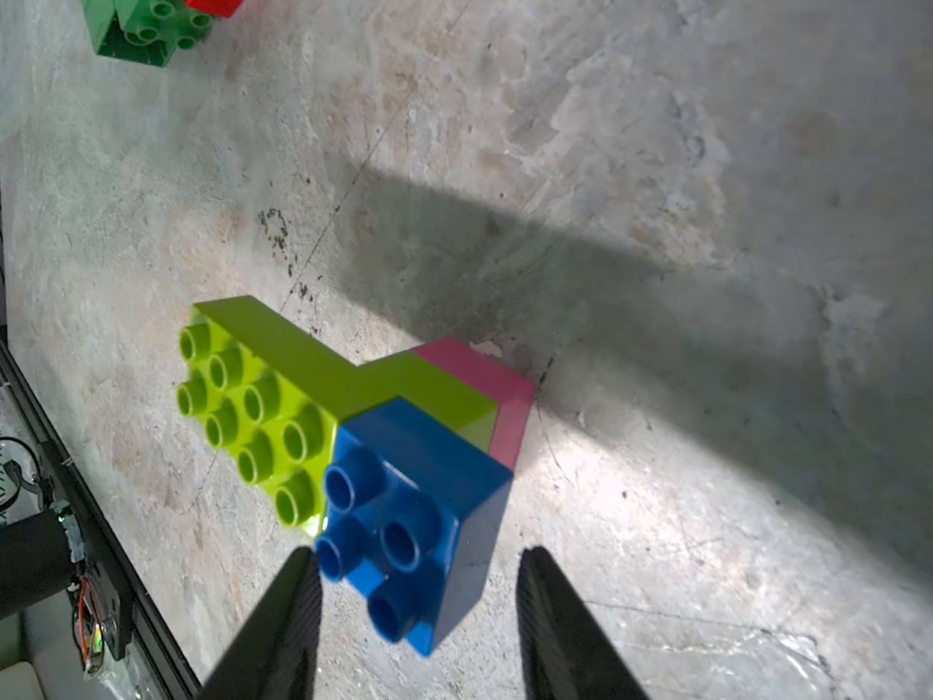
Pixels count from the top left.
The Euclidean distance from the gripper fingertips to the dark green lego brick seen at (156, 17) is 21.7 centimeters.
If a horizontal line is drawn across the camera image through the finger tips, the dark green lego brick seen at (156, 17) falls above it.
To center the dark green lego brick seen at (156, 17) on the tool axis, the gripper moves 10.5 centimeters left and 8.8 centimeters up.
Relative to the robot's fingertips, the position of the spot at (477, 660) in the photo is lower.
